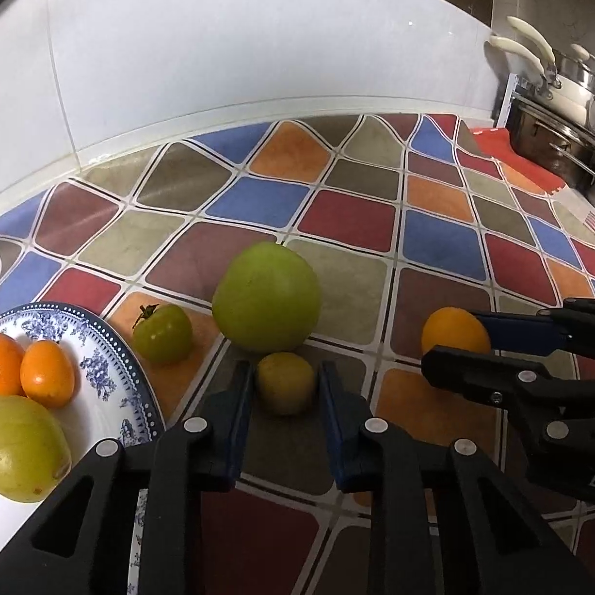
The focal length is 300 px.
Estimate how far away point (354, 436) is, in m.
0.076
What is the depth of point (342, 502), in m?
0.098
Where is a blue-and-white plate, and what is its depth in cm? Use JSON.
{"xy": [114, 403], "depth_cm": 11.3}
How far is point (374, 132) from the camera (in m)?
0.304
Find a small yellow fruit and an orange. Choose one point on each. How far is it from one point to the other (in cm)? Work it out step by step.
Small yellow fruit: at (284, 375), depth: about 11.3 cm
Orange: at (47, 375), depth: about 10.5 cm
Offset across the image: about 11.3 cm
Depth offset = 11.3 - 10.5 = 0.8 cm
Total distance = sqrt(offset across the image^2 + depth offset^2) = sqrt(11.3^2 + 0.8^2) = 11.3 cm
